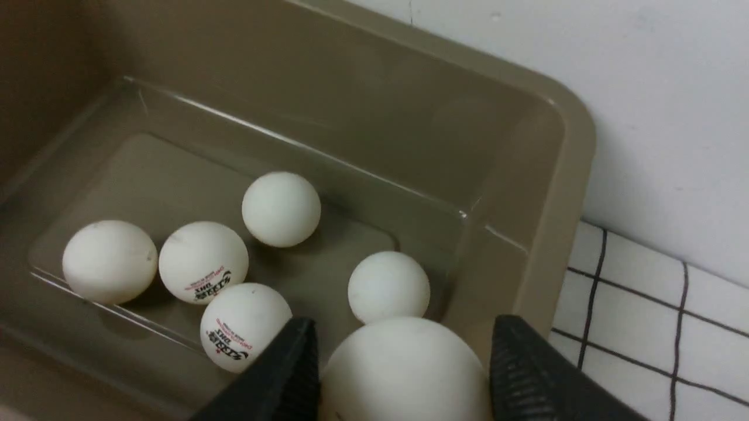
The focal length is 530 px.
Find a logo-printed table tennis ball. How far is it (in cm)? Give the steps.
Location: (203, 261)
Opposite edges: (164, 283), (239, 237)
Size in the image = √((239 − 164)² + (283 − 237)²) = 88 px
True size ≈ 3.8 cm
Distance from the camera = focal length × true size / size in the image = 530 × 3.8 / 88 = 22.9 cm
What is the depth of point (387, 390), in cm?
11.0
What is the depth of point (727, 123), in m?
0.229
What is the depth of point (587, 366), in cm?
27.1
